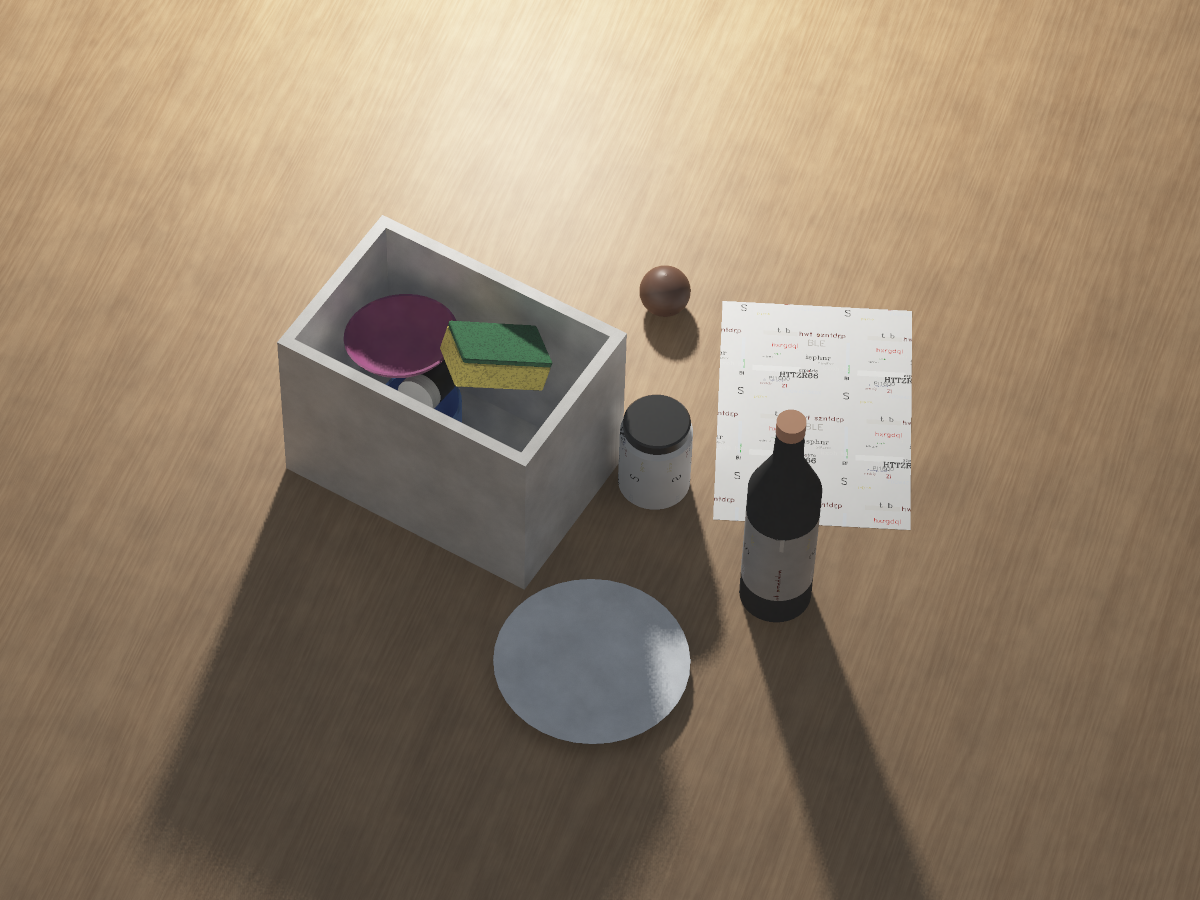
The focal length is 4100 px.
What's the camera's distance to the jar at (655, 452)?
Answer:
Approx. 14.1 ft.
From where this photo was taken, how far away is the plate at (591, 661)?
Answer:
Approx. 14.0 ft.
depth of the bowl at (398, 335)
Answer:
Approx. 14.2 ft.
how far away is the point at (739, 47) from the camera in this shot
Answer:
Approx. 15.6 ft.
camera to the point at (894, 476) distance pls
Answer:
Approx. 14.5 ft.
